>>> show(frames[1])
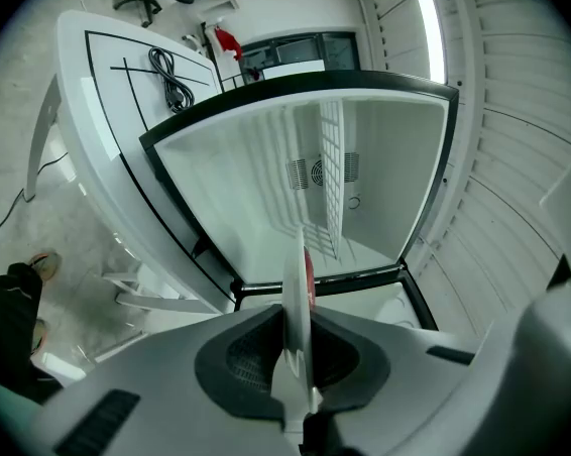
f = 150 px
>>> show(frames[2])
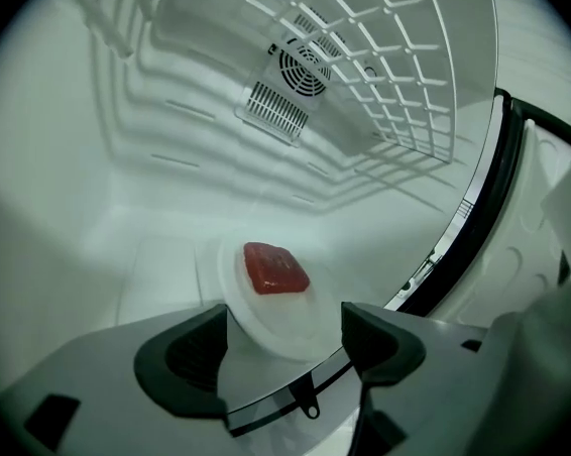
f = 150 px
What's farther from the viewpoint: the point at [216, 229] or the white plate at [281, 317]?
The point at [216, 229].
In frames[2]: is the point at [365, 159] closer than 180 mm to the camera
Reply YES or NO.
NO.
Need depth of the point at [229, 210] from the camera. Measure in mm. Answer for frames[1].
370 mm.
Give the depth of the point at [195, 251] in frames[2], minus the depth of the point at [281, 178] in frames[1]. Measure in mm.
-256 mm.
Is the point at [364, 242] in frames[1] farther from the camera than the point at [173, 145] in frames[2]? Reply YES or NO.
YES.
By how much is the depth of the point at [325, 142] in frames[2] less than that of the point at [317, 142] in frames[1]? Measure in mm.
116 mm.
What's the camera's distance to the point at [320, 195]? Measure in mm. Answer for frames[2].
291 mm.
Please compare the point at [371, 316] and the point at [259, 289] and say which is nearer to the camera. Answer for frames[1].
The point at [371, 316].
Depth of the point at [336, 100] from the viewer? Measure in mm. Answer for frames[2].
186 mm.
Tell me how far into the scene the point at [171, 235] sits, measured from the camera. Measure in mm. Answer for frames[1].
247 mm.
